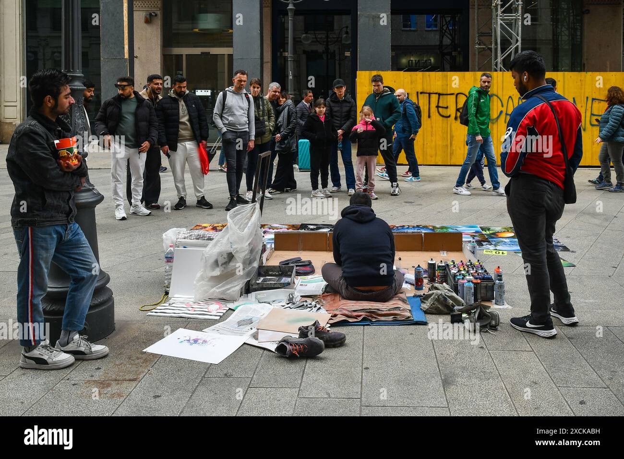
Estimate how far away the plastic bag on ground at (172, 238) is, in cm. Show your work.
Edge pixels: (182, 228), (164, 251)
True size ≈ 28.4 cm
Size in pixels = √((182 - 164)² + (251 - 228)²) = 29 px
Focal length ≈ 710 px
Depth = focal length × true size / size in pixels = 710 × 28.4 / 29 = 695.3 cm
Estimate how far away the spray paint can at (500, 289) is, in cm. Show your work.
Edge pixels: (499, 274), (499, 306)
True size ≈ 27.0 cm
Size in pixels = 306 - 274 = 32 px
Depth = focal length × true size / size in pixels = 710 × 27.0 / 32 = 599.1 cm
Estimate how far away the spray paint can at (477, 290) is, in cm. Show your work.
Edge pixels: (477, 279), (477, 302)
True size ≈ 20.2 cm
Size in pixels = 302 - 279 = 23 px
Depth = focal length × true size / size in pixels = 710 × 20.2 / 23 = 623.6 cm
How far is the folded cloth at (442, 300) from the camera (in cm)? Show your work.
Edge pixels: (421, 302), (464, 302)
True size ≈ 36.1 cm
Size in pixels = 464 - 421 = 43 px
Depth = focal length × true size / size in pixels = 710 × 36.1 / 43 = 596.1 cm
